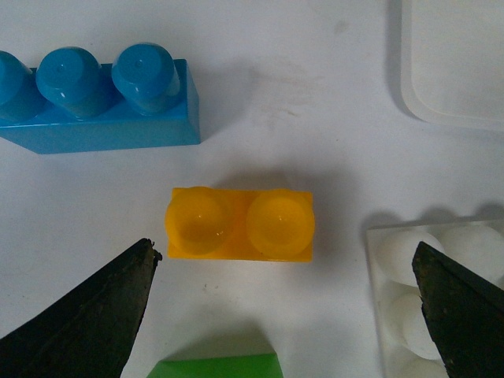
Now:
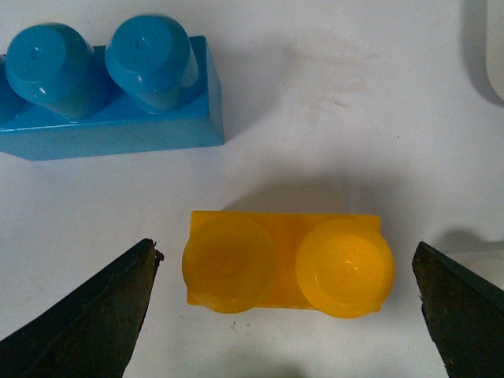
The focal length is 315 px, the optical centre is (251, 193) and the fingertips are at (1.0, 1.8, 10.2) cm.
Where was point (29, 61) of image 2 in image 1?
[55, 74]
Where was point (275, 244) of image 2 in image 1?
[234, 209]
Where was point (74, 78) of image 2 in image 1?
[87, 87]
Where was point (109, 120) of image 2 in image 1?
[110, 119]
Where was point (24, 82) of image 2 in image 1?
[50, 88]
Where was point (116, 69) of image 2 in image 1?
[119, 81]
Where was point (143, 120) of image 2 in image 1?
[137, 120]
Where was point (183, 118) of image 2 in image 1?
[168, 119]
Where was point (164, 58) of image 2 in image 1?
[155, 75]
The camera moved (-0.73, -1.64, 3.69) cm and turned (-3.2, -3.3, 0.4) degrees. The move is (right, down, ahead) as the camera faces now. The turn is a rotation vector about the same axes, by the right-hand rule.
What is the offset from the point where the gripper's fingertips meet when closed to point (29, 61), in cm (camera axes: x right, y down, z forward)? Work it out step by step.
In image 1: (55, 74)
Lens distortion: small
Corrected for the turn = (55, 74) rotated by (3.2, 3.3, -0.4) degrees = (74, 59)
Shift in x = 74 - 29 = 45 px
Pixels from centre = 74 - 251 = -177 px
Depth = (focal length * move right - pixels from centre * move ahead) / shift = (315 * (-0.73) - (-177) * 3.69) / 45 = (-229.95 - (-653.13)) / 45 = 423.18 / 45 = 9.4 cm
Right of the camera = (x - centre x) * depth / focal length = (29 - 251) * 9.4 / 315 = -6.6 cm
Down from the camera = (y - centre y) * depth / focal length = (61 - 193) * 9.4 / 315 = -3.9 cm
From the fingertips = (right, down, depth) - fingertips = (-6.6, -3.9, 9.4) - (1.0, 1.8, 10.2) = (-7.6, -5.7, -0.8) cm
Between the fingers? no
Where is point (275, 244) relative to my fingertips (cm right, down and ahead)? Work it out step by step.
In image 1: (234, 209)
Lens distortion: small
Corrected for the turn = (234, 209) rotated by (3.2, 3.3, -0.4) degrees = (252, 191)
Shift in y = 191 - 244 = -53 px
Pixels from centre = 191 - 193 = -2 px
Depth = (focal length * move down - pixels from centre * move ahead) / shift = (315 * (-1.64) - (-2) * 3.69) / (-53) = (-516.6 - (-7.38)) / (-53) = -509.22 / (-53) = 9.6 cm
Right of the camera = (x - centre x) * depth / focal length = (275 - 251) * 9.6 / 315 = 0.7 cm
Down from the camera = (y - centre y) * depth / focal length = (244 - 193) * 9.6 / 315 = 1.6 cm
From the fingertips = (right, down, depth) - fingertips = (0.7, 1.6, 9.6) - (1.0, 1.8, 10.2) = (-0.3, -0.2, -0.6) cm
Between the fingers? yes
